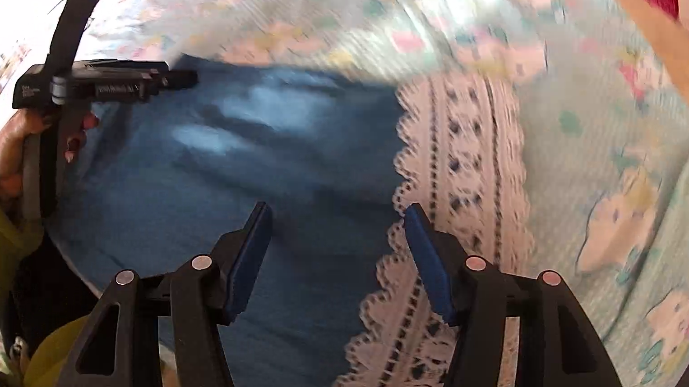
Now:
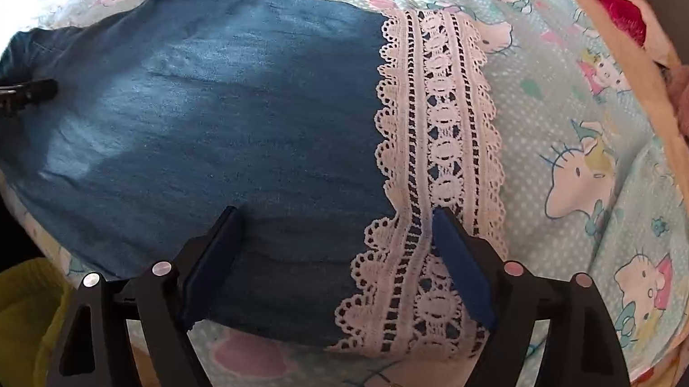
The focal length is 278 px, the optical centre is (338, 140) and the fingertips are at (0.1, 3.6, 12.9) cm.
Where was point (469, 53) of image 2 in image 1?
[500, 99]
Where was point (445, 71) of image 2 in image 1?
[471, 121]
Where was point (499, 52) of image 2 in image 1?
[534, 81]
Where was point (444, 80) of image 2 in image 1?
[469, 136]
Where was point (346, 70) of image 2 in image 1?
[368, 144]
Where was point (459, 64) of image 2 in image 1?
[488, 114]
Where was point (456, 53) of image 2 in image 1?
[484, 105]
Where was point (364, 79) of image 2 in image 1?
[390, 148]
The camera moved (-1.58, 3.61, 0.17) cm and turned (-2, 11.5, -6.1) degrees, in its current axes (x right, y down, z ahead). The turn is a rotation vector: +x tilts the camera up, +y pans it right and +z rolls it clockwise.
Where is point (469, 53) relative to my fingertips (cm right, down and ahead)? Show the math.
In image 1: (500, 99)
Lens distortion: too large to triangulate
Estimated depth ~ 14.7 cm
Right of the camera ~ 7.9 cm
Down from the camera ~ -5.2 cm
From the fingertips = (right, down, depth) - fingertips = (7.9, -5.2, 14.7) - (0.1, 3.6, 12.9) = (7.8, -8.8, 1.8) cm
Would the fingertips close on that exact spot? no
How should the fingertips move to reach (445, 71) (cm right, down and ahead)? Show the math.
In image 1: (471, 121)
Lens distortion: too large to triangulate
Estimated depth ~ 14.2 cm
Right of the camera ~ 5.9 cm
Down from the camera ~ -3.8 cm
From the fingertips = (right, down, depth) - fingertips = (5.9, -3.8, 14.2) - (0.1, 3.6, 12.9) = (5.8, -7.4, 1.3) cm
Would the fingertips close on that exact spot? no
